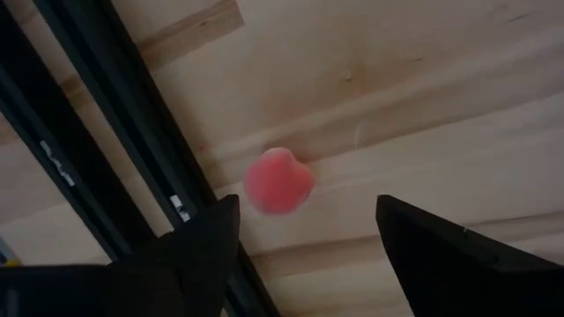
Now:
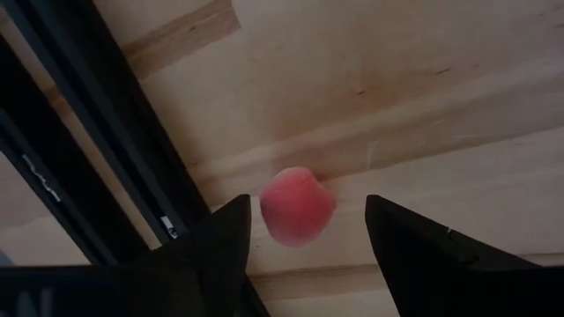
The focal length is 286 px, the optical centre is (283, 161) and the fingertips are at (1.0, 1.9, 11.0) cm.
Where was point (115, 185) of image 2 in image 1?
[128, 170]
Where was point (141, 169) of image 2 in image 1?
[155, 151]
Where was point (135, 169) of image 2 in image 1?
[148, 152]
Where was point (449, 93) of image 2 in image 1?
[427, 78]
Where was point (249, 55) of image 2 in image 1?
[251, 48]
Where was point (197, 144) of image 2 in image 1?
[202, 131]
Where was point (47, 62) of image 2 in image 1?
[73, 56]
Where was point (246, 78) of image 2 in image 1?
[247, 69]
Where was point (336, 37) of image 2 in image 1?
[327, 32]
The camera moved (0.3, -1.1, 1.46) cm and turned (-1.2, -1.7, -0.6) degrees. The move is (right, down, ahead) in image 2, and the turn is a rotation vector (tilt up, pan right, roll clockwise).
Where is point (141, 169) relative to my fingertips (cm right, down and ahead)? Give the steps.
Match in image 1: (155, 151)
Lens distortion: small
With the camera's turn undone = (155, 151) rotated by (1.2, 1.7, 0.6) degrees = (165, 144)
Disparity in y = 144 - 169 = -25 px
Pixels from centre = 144 - 161 = -17 px
Depth = (focal length * move down - pixels from centre * move ahead) / disparity = (286 * (-1.1) - (-17) * 1.46) / (-25) = (-314.6 - (-24.82)) / (-25) = -289.78 / (-25) = 11.6 cm
Right of the camera = (x - centre x) * depth / focal length = (141 - 283) * 11.6 / 286 = -5.8 cm
Down from the camera = (y - centre y) * depth / focal length = (169 - 161) * 11.6 / 286 = 0.3 cm
From the fingertips = (right, down, depth) - fingertips = (-5.8, 0.3, 11.6) - (1.0, 1.9, 11.0) = (-6.8, -1.6, 0.6) cm
Would closing now pinch that exact spot? no
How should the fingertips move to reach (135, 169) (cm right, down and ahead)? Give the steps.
Match in image 1: (148, 152)
Lens distortion: small
With the camera's turn undone = (148, 152) rotated by (1.2, 1.7, 0.6) degrees = (158, 145)
Disparity in y = 145 - 169 = -24 px
Pixels from centre = 145 - 161 = -16 px
Depth = (focal length * move down - pixels from centre * move ahead) / disparity = (286 * (-1.1) - (-16) * 1.46) / (-24) = (-314.6 - (-23.36)) / (-24) = -291.24 / (-24) = 12.1 cm
Right of the camera = (x - centre x) * depth / focal length = (135 - 283) * 12.1 / 286 = -6.3 cm
Down from the camera = (y - centre y) * depth / focal length = (169 - 161) * 12.1 / 286 = 0.3 cm
From the fingertips = (right, down, depth) - fingertips = (-6.3, 0.3, 12.1) - (1.0, 1.9, 11.0) = (-7.3, -1.6, 1.1) cm
Would closing now pinch that exact spot? no
